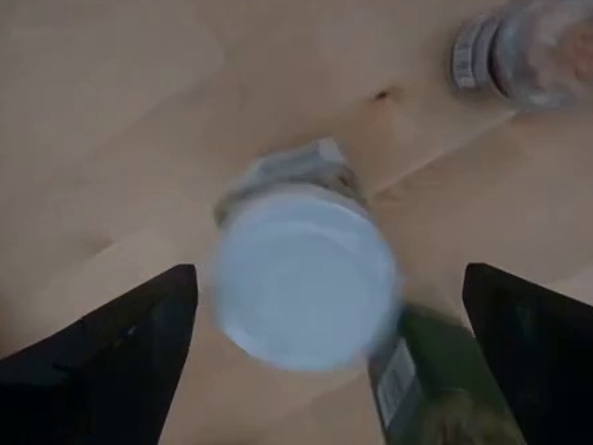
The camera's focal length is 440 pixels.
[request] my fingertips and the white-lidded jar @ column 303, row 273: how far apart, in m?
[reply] about 0.010 m
